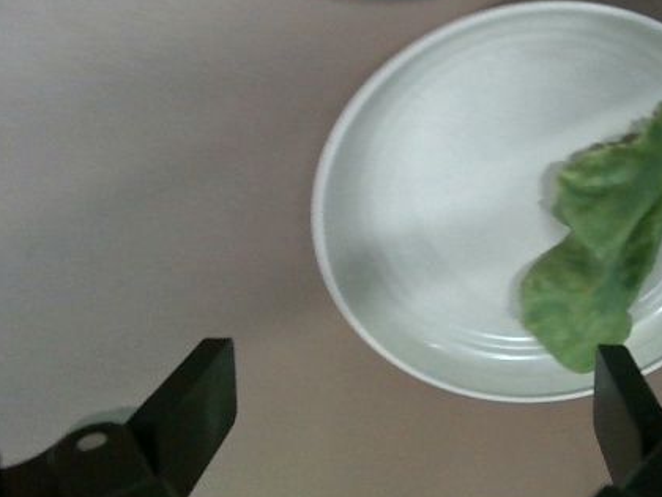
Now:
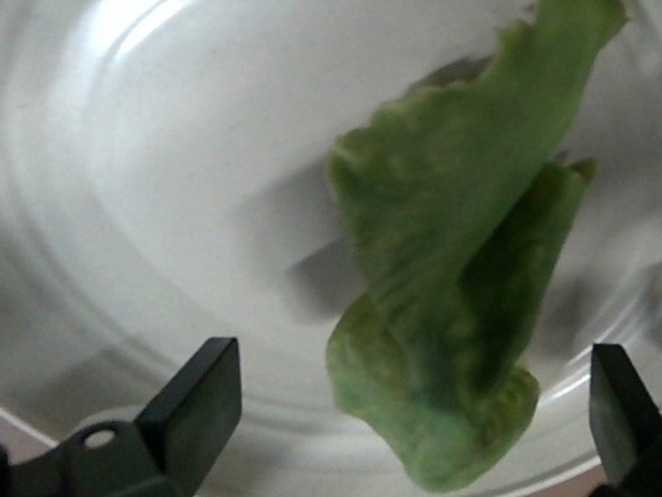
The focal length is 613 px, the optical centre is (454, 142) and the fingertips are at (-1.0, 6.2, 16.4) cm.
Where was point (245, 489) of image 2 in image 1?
[449, 378]
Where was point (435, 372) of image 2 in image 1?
[610, 280]
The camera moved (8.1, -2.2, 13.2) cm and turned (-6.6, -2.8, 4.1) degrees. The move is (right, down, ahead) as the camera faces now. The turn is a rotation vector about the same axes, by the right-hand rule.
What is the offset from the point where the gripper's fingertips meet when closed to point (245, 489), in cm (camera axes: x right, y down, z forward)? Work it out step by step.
Same point in image 1: (449, 378)
Lens distortion: small
With the camera's turn undone = (449, 378) rotated by (6.6, 2.8, -4.1) degrees = (492, 299)
Parallax in x = 492 - 245 = 247 px
Pixels from centre = 492 - 454 = 38 px
Depth = (focal length * move right - pixels from centre * move ahead) / parallax = (613 * 8.1 - 38 * 13.2) / 247 = (4965.3 - 501.6) / 247 = 4463.7 / 247 = 18.1 cm
Right of the camera ≈ -6.2 cm
Down from the camera ≈ 10.4 cm
Offset = (right, down, depth) - fingertips = (-6.2, 10.4, 18.1) - (-1.0, 6.2, 16.4) = (-5.2, 4.2, 1.7) cm
Would closing now pinch that exact spot? no
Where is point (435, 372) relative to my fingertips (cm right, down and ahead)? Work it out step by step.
Same point in image 1: (610, 280)
Lens distortion: small
With the camera's turn undone = (610, 280) rotated by (6.6, 2.8, -4.1) degrees = (646, 196)
Parallax in x = 646 - 435 = 211 px
Pixels from centre = 646 - 454 = 192 px
Depth = (focal length * move right - pixels from centre * move ahead) / parallax = (613 * 8.1 - 192 * 13.2) / 211 = (4965.3 - 2534.4) / 211 = 2430.9 / 211 = 11.5 cm
Right of the camera = (x - centre x) * depth / focal length = (435 - 454) * 11.5 / 613 = -0.4 cm
Down from the camera = (y - centre y) * depth / focal length = (372 - 142) * 11.5 / 613 = 4.3 cm
Offset = (right, down, depth) - fingertips = (-0.4, 4.3, 11.5) - (-1.0, 6.2, 16.4) = (0.6, -1.9, -4.9) cm
Would closing now pinch that exact spot? no
